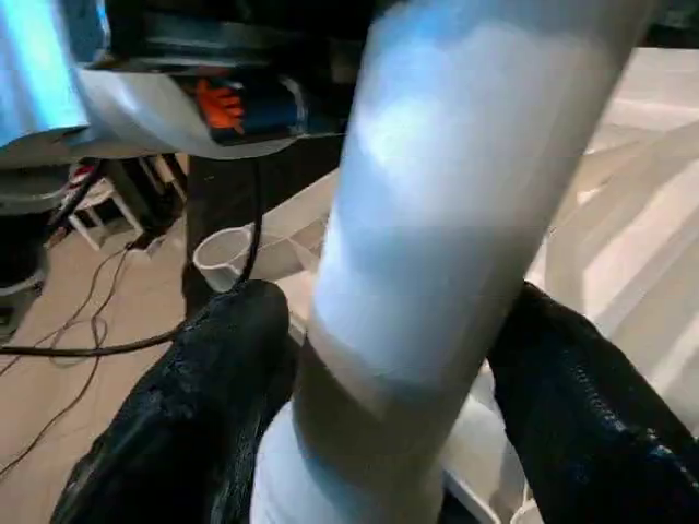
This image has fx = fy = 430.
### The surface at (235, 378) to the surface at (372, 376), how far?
Roughly 2.5 centimetres.

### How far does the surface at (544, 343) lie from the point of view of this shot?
Roughly 7.9 centimetres.

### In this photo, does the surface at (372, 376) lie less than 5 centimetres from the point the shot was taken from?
No.

